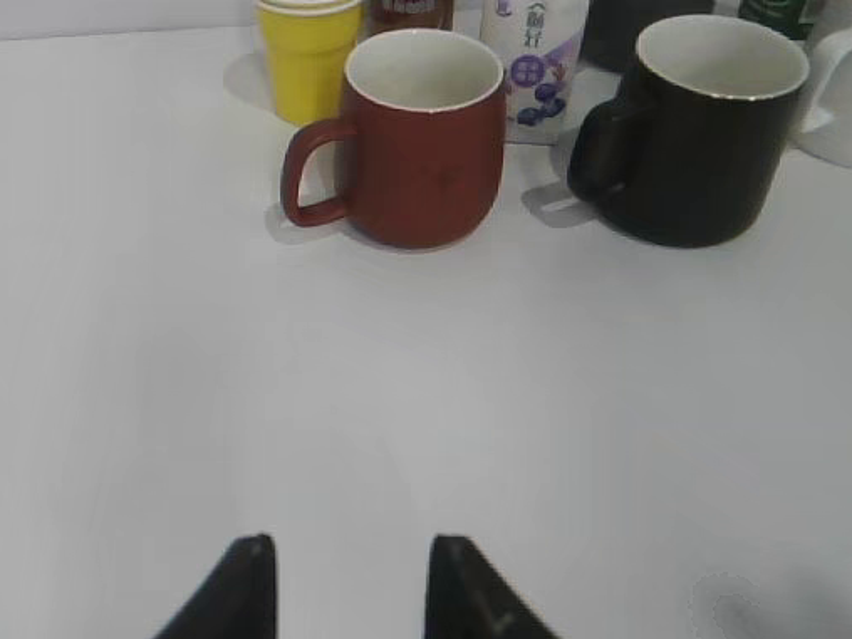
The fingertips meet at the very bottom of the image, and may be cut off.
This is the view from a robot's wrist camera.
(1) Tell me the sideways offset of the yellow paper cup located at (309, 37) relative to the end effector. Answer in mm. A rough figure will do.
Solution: 17 mm left
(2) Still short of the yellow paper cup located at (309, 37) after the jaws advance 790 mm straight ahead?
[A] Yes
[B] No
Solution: B
